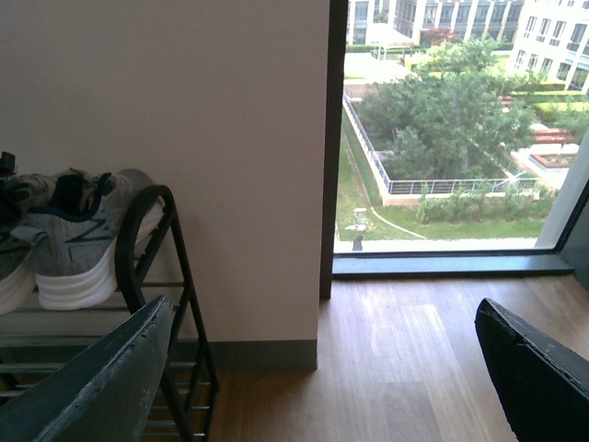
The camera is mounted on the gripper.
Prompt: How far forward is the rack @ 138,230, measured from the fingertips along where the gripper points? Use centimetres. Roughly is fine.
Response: 29 cm ahead.

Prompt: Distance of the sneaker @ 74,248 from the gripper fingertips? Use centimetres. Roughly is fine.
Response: My estimate: 36 cm.

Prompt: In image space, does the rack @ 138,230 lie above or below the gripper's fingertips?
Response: In the image, the rack @ 138,230 is above the gripper's fingertips.

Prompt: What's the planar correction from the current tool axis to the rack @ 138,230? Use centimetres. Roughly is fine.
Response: To center the rack @ 138,230 on the tool axis, the gripper moves 19 cm left and 15 cm down.

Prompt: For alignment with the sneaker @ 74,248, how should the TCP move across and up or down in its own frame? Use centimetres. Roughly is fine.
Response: Move the gripper 24 cm left and 14 cm down.

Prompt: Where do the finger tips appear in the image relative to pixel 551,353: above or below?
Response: The finger tips appear above pixel 551,353 in the image.

